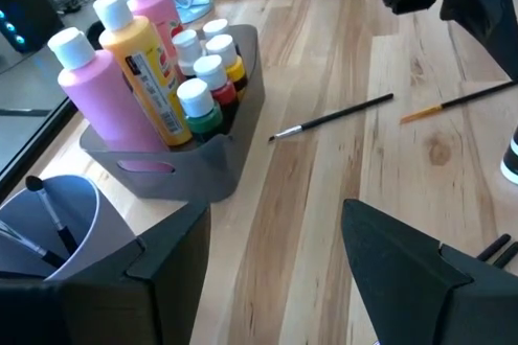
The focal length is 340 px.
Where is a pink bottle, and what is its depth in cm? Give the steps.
Location: (90, 78)
Edges: (81, 110), (126, 83)
Size in the image = sqrt((126 - 81)^2 + (110 - 83)^2) = 52 px
True size ≈ 4.3 cm
Depth = focal length * true size / size in the image = 340 * 4.3 / 52 = 28.1 cm
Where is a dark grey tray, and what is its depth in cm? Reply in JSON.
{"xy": [204, 178], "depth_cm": 29.8}
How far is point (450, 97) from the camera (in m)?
0.342
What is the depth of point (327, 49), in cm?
45.2
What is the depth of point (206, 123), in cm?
29.3
